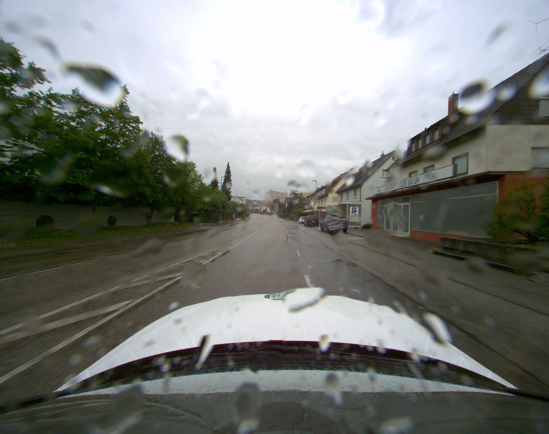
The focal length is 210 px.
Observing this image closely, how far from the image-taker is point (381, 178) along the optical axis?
2848 centimetres

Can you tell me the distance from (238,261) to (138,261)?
3458mm

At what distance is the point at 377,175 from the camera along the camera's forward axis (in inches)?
1121

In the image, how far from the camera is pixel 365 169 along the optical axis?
1259 inches

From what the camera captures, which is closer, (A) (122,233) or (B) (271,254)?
(B) (271,254)

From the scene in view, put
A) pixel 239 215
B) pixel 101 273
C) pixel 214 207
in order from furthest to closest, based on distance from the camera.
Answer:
pixel 239 215 > pixel 214 207 > pixel 101 273

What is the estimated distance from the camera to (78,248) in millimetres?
9868

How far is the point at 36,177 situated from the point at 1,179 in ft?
8.94

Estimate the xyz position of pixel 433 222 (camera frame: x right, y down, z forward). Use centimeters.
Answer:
(923, 41, 1223)

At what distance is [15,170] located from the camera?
997 cm

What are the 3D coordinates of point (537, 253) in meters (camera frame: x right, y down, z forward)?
(6.46, 0.93, 5.12)

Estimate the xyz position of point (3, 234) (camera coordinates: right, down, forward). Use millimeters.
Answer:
(-13774, 908, 10282)

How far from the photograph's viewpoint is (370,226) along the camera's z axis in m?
24.8

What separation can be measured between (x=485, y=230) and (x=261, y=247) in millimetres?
9350

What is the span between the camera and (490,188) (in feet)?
28.8

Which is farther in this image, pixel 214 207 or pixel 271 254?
pixel 214 207

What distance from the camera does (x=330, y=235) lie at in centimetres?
1677

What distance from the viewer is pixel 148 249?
9490 mm

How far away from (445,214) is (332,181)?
36857 millimetres

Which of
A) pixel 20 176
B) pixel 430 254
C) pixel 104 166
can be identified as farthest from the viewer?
pixel 104 166

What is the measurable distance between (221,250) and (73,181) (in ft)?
31.1

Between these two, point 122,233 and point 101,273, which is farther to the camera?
point 122,233

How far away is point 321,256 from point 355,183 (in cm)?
2526
